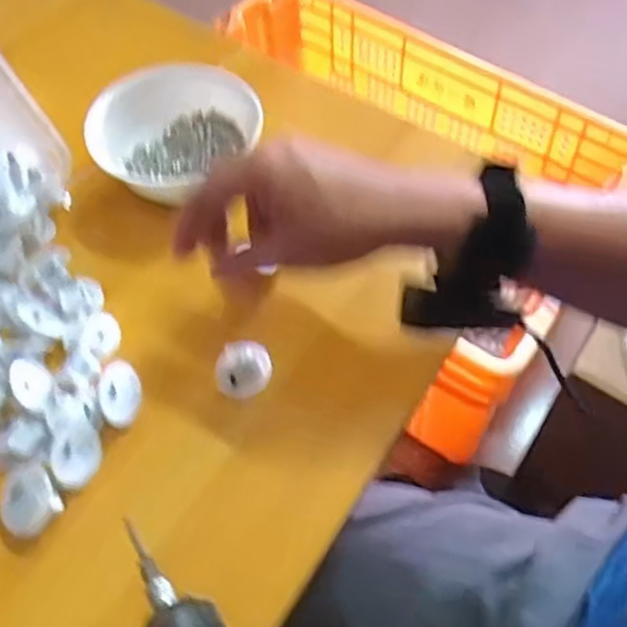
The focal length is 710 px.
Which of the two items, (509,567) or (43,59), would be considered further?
(43,59)

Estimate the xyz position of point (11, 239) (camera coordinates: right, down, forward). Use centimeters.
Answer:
(-19.1, -5.0, 49.3)

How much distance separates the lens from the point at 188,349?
47.7 cm

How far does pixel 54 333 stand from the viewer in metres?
0.460

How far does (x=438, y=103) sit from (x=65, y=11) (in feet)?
1.600

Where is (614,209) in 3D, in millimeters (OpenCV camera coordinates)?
(168, -58, 375)

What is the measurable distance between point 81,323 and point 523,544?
30.5cm

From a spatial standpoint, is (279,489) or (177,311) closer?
(279,489)

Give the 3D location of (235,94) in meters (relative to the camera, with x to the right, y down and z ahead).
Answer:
(-0.056, -0.163, 0.526)

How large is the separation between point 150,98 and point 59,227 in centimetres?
11.2

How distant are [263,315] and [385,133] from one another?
207mm

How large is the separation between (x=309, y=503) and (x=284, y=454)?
3.2cm

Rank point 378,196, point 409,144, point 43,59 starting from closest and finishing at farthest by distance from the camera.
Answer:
point 378,196, point 409,144, point 43,59

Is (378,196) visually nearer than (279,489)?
Yes

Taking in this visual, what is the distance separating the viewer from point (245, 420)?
44.8 cm

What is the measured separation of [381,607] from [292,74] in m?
0.427

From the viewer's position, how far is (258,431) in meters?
0.444

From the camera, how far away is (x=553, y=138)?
2.859 ft

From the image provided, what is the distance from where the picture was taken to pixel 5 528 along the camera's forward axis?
0.410m

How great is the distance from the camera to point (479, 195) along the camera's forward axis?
37.1cm

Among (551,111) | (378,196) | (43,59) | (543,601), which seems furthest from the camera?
(551,111)

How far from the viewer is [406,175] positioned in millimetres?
377

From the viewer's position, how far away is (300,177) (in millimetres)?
379
